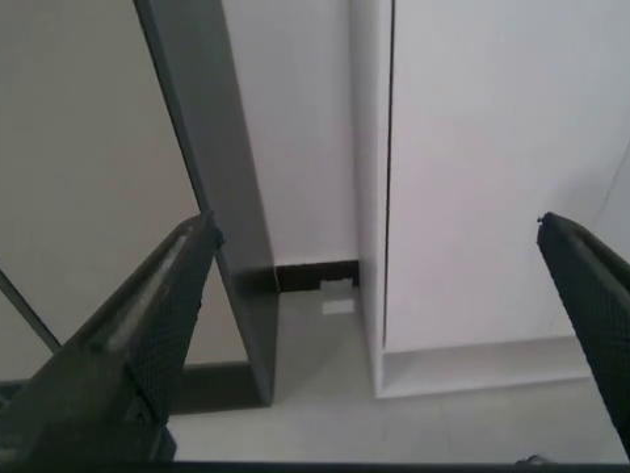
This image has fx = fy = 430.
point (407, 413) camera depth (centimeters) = 68
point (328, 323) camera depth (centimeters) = 81
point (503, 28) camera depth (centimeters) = 33
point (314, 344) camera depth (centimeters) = 78
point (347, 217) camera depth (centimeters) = 77
